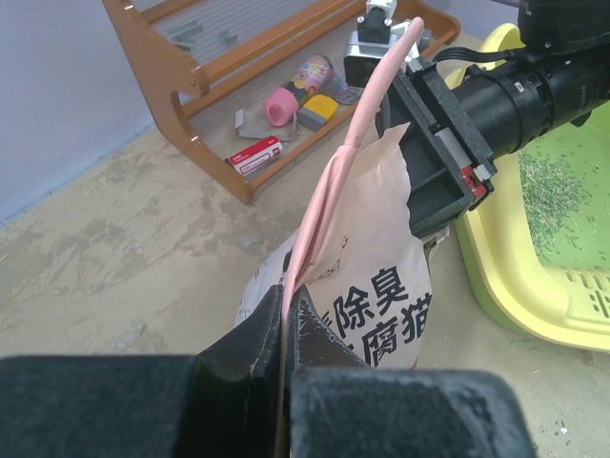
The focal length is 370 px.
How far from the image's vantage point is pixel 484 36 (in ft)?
2.254

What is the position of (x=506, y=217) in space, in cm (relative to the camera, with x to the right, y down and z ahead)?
(17.5, -1.3, 32.7)

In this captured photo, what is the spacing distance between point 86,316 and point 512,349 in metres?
0.443

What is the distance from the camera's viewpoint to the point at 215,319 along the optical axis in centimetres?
38.7

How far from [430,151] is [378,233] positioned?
7.8cm

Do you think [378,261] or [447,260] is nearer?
[378,261]

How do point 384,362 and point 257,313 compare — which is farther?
point 384,362

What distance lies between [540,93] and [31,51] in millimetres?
480

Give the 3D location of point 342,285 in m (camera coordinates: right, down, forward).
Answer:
(0.016, 0.025, 0.176)

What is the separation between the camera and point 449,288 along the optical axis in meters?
0.409

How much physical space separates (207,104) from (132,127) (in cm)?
11.1

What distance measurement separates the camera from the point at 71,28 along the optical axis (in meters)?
0.405

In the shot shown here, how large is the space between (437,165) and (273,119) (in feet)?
1.084

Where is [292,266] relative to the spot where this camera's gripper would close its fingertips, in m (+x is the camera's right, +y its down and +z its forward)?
(0.002, -0.014, -0.028)

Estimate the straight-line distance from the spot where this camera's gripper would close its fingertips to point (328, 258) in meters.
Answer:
0.022

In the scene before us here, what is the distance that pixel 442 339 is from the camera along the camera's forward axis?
1.246 feet

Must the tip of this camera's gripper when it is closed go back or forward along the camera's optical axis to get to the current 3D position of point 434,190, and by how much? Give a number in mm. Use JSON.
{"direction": "forward", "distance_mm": 81}

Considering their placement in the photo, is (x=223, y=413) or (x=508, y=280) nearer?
(x=223, y=413)

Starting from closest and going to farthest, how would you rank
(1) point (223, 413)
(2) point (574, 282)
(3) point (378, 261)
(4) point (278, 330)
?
(1) point (223, 413)
(4) point (278, 330)
(3) point (378, 261)
(2) point (574, 282)

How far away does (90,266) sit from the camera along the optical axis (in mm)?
416

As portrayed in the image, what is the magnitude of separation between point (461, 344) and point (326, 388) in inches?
15.32

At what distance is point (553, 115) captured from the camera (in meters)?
0.235

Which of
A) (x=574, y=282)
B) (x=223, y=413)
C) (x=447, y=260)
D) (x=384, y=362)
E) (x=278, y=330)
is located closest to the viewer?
(x=223, y=413)

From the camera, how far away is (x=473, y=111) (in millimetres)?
231

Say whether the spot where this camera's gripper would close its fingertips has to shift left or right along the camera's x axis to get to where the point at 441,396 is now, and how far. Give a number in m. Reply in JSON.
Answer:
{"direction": "right", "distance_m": 0.020}

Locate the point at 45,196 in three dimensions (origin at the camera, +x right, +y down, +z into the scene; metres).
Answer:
(-0.337, -0.046, 0.467)

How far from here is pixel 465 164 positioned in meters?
0.224
